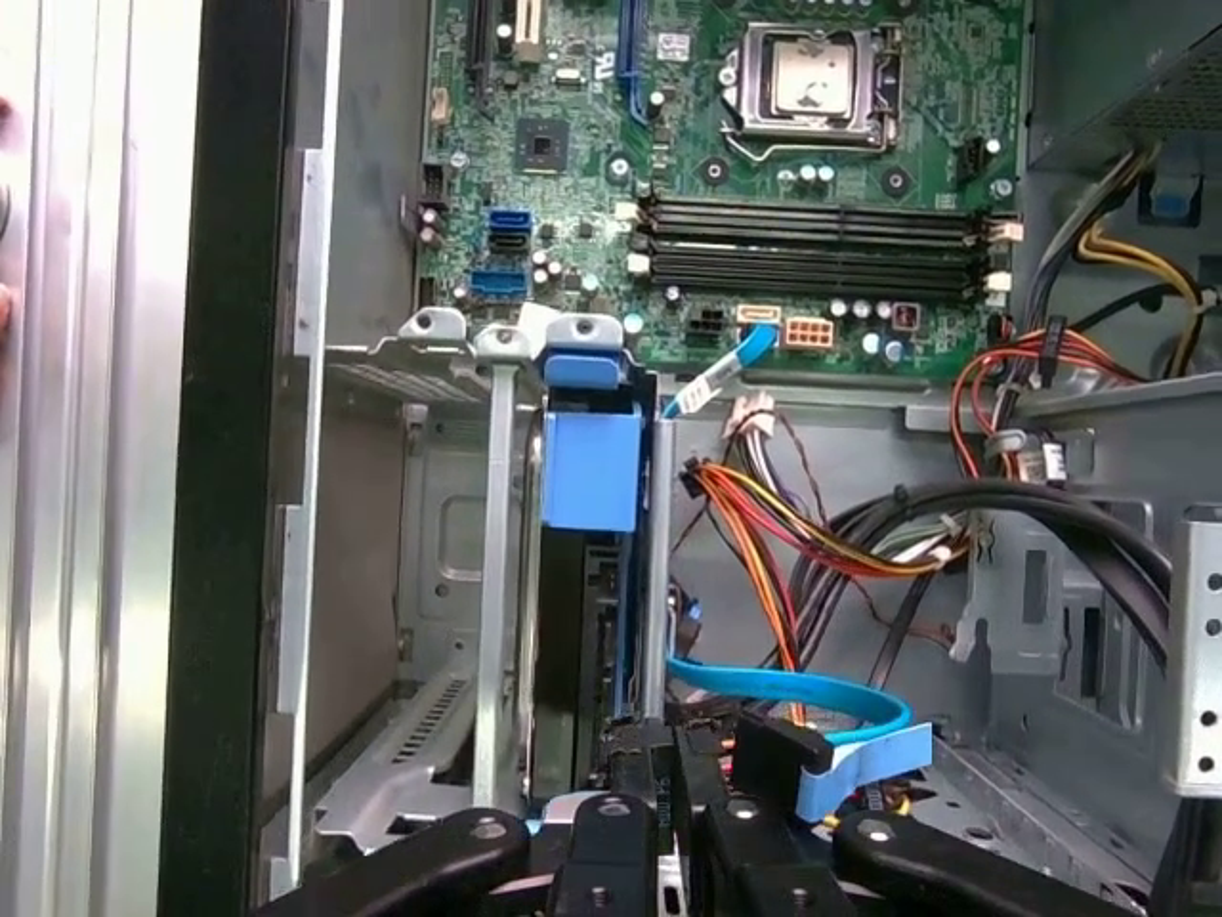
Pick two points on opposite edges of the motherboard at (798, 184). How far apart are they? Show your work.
True span ≈ 24.9 cm
Edge pixels: (422, 174), (1015, 191)
Span in pixels = √((1015 - 422)² + (191 - 174)²) = 593 px
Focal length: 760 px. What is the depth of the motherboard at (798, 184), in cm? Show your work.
Depth = focal length · true span / span in pixels = 760 · 24.9 / 593 = 31.9 cm
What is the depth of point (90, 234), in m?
0.337
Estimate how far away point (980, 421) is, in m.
0.298
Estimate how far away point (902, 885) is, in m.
0.101
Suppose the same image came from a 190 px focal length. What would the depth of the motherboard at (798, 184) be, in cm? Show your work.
Depth = focal length · true span / span in pixels = 190 · 24.9 / 593 = 8.0 cm
